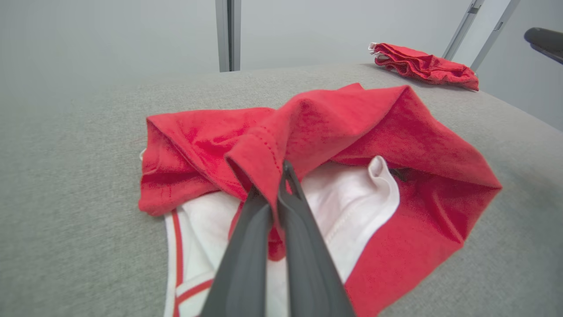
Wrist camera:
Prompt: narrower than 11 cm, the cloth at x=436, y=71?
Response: Yes

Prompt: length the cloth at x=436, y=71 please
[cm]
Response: 21.3 cm

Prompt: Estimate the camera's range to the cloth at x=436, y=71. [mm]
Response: 376 mm

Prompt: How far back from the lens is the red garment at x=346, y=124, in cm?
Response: 12.6 cm

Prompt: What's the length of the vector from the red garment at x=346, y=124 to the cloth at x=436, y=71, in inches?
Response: 14.5 in

